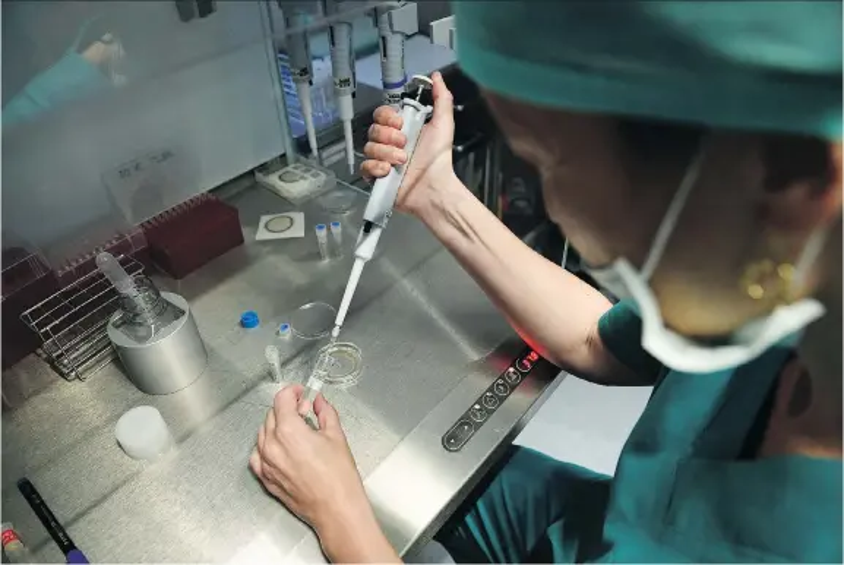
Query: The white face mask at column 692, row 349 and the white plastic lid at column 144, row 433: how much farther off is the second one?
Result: Approx. 29.9 cm
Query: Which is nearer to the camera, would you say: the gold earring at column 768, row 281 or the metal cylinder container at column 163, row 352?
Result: The gold earring
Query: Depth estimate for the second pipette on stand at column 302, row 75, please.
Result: Approx. 103.2 cm
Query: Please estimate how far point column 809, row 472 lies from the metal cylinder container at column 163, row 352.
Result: Approx. 59.2 cm
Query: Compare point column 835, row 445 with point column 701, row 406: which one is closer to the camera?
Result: Point column 835, row 445
